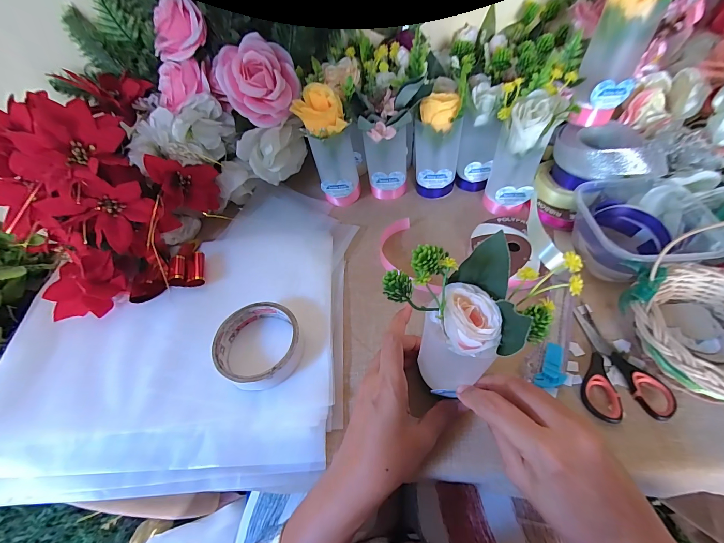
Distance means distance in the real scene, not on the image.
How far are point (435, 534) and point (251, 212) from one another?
1.511 feet

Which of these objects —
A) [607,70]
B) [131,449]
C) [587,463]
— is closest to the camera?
[587,463]

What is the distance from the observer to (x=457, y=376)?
0.832 ft

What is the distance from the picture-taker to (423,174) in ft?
1.42

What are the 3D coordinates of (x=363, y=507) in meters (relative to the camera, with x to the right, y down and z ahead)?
(0.001, 0.168, 0.226)

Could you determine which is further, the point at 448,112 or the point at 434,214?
the point at 434,214

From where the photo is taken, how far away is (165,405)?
0.31 metres

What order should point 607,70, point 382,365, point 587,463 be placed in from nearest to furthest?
point 587,463 → point 382,365 → point 607,70

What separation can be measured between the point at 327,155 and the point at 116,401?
0.36m

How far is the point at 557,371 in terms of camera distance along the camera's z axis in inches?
11.44

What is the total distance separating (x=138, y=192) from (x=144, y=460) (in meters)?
0.28

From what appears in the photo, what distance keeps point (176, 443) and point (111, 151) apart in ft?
1.07

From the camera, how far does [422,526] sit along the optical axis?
36.9 centimetres

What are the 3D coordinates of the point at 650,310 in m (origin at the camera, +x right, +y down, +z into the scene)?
(0.253, 0.034, 0.278)

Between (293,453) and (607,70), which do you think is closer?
(293,453)

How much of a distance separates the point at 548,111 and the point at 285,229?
333 mm

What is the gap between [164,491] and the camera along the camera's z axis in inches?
10.89

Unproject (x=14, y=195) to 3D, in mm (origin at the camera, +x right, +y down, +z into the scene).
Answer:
(-399, -87, 364)

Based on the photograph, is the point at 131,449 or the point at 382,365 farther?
the point at 131,449

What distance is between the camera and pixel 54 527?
1.863 feet

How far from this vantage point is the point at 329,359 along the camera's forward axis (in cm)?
32.0

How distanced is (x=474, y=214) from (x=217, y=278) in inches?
13.71

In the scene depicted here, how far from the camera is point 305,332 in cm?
33.9
